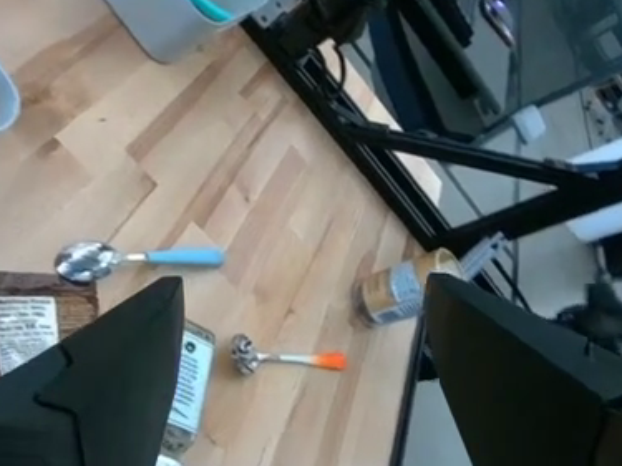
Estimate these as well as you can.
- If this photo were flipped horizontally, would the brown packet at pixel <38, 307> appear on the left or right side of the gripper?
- right
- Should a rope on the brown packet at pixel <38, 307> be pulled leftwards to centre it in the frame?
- no
